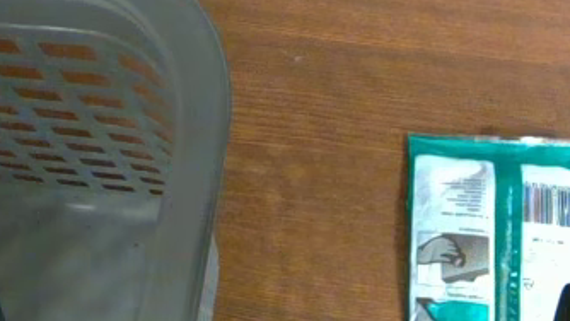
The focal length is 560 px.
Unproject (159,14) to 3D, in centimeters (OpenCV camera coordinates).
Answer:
(-4.2, -4.9, 18.1)

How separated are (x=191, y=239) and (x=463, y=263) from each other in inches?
12.04

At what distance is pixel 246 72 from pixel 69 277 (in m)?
0.222

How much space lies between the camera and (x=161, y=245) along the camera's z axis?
0.155 metres

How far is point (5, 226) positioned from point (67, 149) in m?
0.127

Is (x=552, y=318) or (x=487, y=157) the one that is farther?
(x=487, y=157)

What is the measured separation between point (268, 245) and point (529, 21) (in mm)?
308

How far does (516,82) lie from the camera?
1.565 feet

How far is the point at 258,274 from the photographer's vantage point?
0.438 meters

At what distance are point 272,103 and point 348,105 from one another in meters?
0.067

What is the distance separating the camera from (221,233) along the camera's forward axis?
1.480 ft

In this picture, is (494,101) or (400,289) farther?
(494,101)

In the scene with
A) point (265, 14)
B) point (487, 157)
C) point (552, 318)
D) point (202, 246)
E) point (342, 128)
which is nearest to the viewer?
point (202, 246)

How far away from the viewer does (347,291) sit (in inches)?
16.93

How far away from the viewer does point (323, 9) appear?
1.675 ft

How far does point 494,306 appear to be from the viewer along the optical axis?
1.321 ft

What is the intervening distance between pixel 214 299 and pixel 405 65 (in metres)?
0.255

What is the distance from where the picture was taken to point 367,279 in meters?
0.432

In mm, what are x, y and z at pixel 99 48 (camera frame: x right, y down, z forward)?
(-74, -45, 220)

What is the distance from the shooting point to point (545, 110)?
46.8 centimetres

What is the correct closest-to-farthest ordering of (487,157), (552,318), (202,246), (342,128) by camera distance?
(202,246), (552,318), (487,157), (342,128)

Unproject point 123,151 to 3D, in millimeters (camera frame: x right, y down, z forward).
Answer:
(-99, -6, 339)

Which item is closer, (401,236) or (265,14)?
(401,236)
